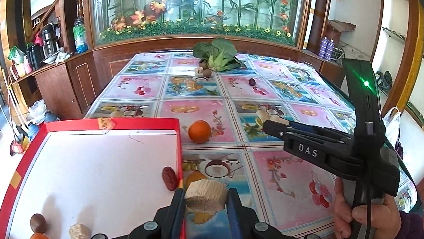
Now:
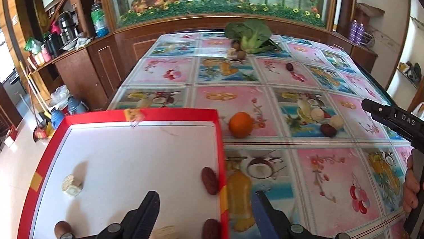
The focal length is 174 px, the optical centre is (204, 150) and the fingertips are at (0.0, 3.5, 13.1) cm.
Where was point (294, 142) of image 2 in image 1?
[250, 146]
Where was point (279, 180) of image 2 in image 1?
[236, 178]
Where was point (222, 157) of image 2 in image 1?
[180, 160]
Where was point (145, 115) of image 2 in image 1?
[115, 124]
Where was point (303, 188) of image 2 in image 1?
[260, 185]
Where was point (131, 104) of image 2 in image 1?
[104, 115]
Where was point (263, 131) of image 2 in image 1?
[222, 138]
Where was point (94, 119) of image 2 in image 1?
[70, 127]
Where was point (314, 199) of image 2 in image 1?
[271, 195]
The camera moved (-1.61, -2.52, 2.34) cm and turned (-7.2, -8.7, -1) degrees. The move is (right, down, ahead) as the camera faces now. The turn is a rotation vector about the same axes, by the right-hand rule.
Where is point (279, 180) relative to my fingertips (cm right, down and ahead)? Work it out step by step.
Match in image 1: (236, 178)
Lens distortion: small
Without the rotation = (236, 178) rotated by (7.2, 8.7, 1) degrees = (263, 157)
Shift in y = 157 − 180 = -23 px
Pixels from centre = 157 − 150 = 7 px
Depth = (focal length × move down − pixels from centre × move ahead) ÷ shift = (174 × (-2.52) − 7 × 2.34) ÷ (-23) = (-438.48 − 16.38) ÷ (-23) = -454.86 ÷ (-23) = 19.8 cm
Right of the camera ≈ 9.2 cm
Down from the camera ≈ 3.7 cm
Offset = (right, down, depth) − fingertips = (9.2, 3.7, 19.8) − (0.0, 3.5, 13.1) = (9.2, 0.2, 6.7) cm
Between the fingers? no
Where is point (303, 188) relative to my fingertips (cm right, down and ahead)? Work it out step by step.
Match in image 1: (260, 185)
Lens distortion: too large to triangulate
Depth by eye ≈ 18.1 cm
Right of the camera ≈ 11.9 cm
Down from the camera ≈ 4.6 cm
Offset = (right, down, depth) − fingertips = (11.9, 4.6, 18.1) − (0.0, 3.5, 13.1) = (11.9, 1.1, 5.0) cm
Between the fingers? no
